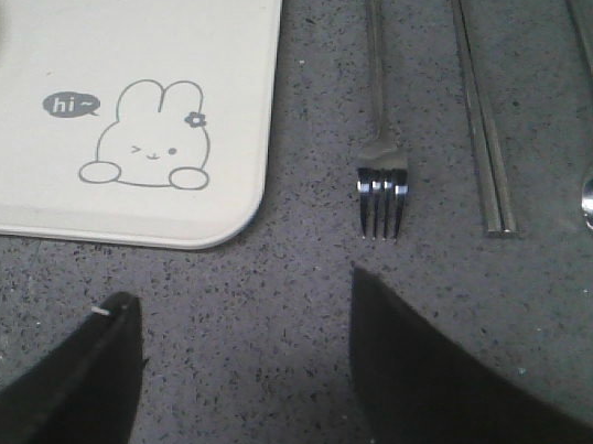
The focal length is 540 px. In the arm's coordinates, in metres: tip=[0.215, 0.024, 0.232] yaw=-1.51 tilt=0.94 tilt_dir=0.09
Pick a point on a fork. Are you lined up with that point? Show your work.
Fork: at (381, 183)
Where the gripper would land, going straight down: (263, 426)
Error right in the image ≈ 0.063 m
Error up in the image ≈ 0.108 m
Image right, in the arm's axes = (cos(yaw), sin(yaw)) = (cos(-1.51), sin(-1.51)) = (0.061, -0.998)
Image up, in the arm's axes = (-sin(yaw), cos(yaw)) = (0.998, 0.061)
Move = error right × image right + error up × image up = 0.063 × (0.061, -0.998) + 0.108 × (0.998, 0.061) = (0.112, -0.056) m
Target = tip + move = (0.215, 0.024) + (0.112, -0.056) = (0.327, -0.032) m
Distance to move = √(0.112² + (-0.056)²) = 0.125 m
Lined up (within 0.02 m)? 0.125 ≥ 0.02, so no
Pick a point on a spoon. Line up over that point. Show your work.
Spoon: at (575, 3)
Where the gripper would land, going straight down: (263, 426)
Error right in the image ≈ 0.197 m
Error up in the image ≈ 0.231 m
Image right, in the arm's axes = (cos(yaw), sin(yaw)) = (cos(-1.51), sin(-1.51)) = (0.061, -0.998)
Image up, in the arm's axes = (-sin(yaw), cos(yaw)) = (0.998, 0.061)
Move = error right × image right + error up × image up = 0.197 × (0.061, -0.998) + 0.231 × (0.998, 0.061) = (0.243, -0.183) m
Target = tip + move = (0.215, 0.024) + (0.243, -0.183) = (0.458, -0.159) m
Distance to move = √(0.243² + (-0.183)²) = 0.304 m
Lined up to begin with (within 0.02 m)? 0.304 ≥ 0.02, so no
